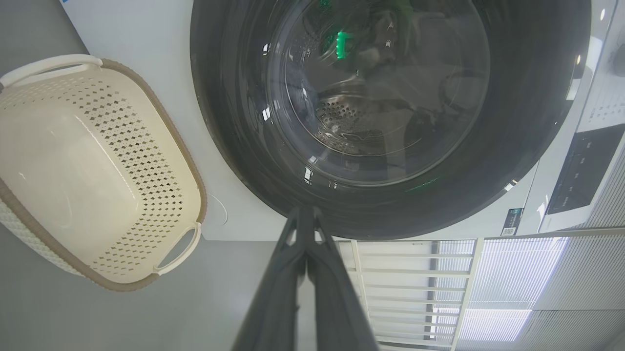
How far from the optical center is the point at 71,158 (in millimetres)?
367

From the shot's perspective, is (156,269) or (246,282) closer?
(156,269)

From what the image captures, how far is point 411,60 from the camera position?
33.4 centimetres

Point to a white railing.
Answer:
(414,273)

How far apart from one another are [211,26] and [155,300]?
51.8cm

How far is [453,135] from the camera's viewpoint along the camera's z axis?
34.4 centimetres

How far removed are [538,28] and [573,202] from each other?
1.072ft

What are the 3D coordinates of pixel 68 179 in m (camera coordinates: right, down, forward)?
(-0.392, -0.013, 0.363)

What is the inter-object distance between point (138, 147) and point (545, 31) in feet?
1.931

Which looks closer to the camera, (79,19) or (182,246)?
(79,19)

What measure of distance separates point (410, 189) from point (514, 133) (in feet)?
0.498

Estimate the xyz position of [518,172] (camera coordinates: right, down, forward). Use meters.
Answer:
(0.277, -0.020, 0.318)

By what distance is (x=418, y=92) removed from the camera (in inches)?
13.79

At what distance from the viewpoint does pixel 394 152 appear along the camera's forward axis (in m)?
0.394

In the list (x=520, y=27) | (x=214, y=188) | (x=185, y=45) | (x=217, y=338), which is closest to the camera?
(x=520, y=27)

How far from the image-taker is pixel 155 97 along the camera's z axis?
1.213 feet

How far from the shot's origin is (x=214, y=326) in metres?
0.641

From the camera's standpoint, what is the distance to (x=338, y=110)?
391 mm
